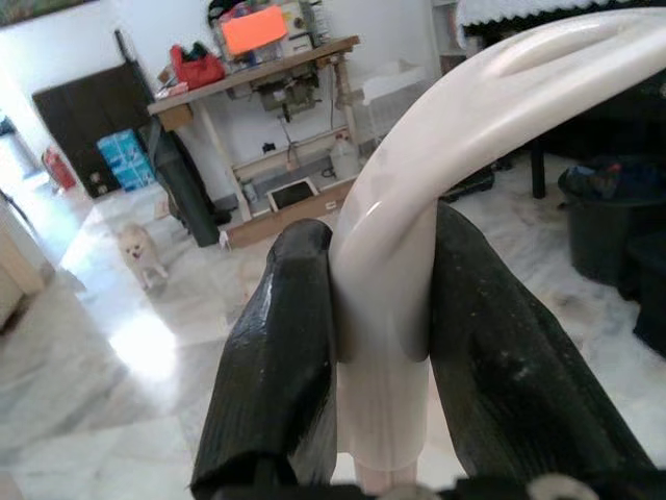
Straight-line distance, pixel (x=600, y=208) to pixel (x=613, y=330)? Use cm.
28.9 centimetres.
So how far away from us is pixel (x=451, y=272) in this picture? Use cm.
7.0 centimetres.
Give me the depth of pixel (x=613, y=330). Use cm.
97.6 centimetres.
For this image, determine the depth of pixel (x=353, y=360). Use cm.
8.3 centimetres.
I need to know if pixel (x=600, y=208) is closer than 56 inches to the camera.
Yes.
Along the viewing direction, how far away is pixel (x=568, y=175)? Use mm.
1121 millimetres.
